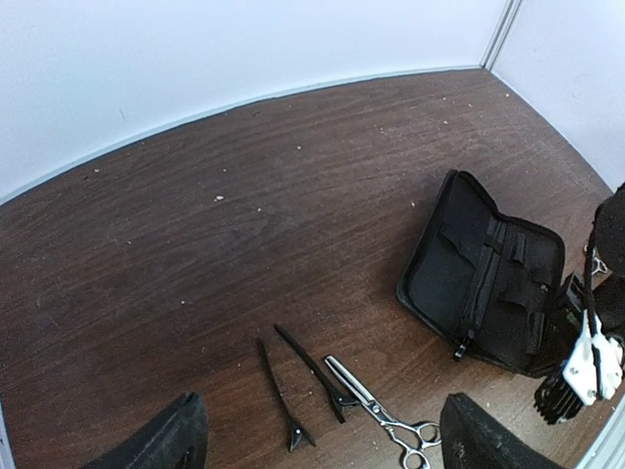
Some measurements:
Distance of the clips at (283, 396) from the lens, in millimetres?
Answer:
289 mm
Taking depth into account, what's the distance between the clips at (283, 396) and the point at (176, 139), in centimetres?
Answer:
39.1 cm
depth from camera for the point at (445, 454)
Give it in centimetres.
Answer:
8.9 cm
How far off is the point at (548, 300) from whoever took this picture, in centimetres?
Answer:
34.6 cm
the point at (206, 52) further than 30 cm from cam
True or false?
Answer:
true
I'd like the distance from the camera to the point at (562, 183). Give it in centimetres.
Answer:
50.4 cm
